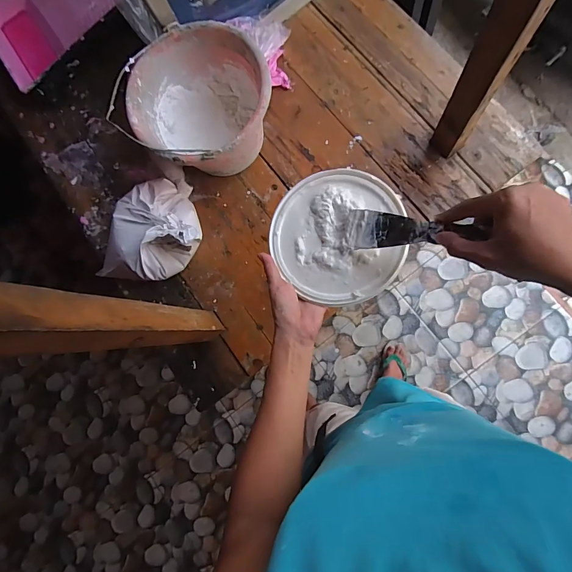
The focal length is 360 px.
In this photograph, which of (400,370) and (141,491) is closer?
(400,370)

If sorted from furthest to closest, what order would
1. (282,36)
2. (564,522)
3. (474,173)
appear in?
(282,36), (474,173), (564,522)

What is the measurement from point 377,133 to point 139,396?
4.324ft

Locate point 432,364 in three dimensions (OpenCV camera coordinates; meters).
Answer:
(0.526, 0.282, 1.296)

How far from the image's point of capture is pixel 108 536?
4.624 feet

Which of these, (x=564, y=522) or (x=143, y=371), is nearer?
(x=564, y=522)

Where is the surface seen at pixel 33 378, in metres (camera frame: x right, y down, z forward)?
(-1.047, 0.383, 1.491)

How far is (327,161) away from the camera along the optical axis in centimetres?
70.0

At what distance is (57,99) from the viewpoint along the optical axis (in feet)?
2.572

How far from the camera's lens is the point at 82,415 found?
58.31 inches

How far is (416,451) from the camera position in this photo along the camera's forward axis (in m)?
0.281

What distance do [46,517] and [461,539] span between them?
1.834 m

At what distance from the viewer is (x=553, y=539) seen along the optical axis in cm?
18.9

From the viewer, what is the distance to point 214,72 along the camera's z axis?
679 millimetres

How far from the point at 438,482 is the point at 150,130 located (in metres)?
0.648

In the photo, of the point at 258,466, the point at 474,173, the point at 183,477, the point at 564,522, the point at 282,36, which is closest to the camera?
the point at 564,522

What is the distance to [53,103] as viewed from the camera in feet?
2.587

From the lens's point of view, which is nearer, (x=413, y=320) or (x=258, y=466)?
(x=258, y=466)

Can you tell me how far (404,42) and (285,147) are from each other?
1.002 feet

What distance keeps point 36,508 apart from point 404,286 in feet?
5.666

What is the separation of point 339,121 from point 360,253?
0.370m

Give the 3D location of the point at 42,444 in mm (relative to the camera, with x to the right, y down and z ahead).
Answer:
(-1019, 666, 1510)

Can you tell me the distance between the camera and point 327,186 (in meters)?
0.479
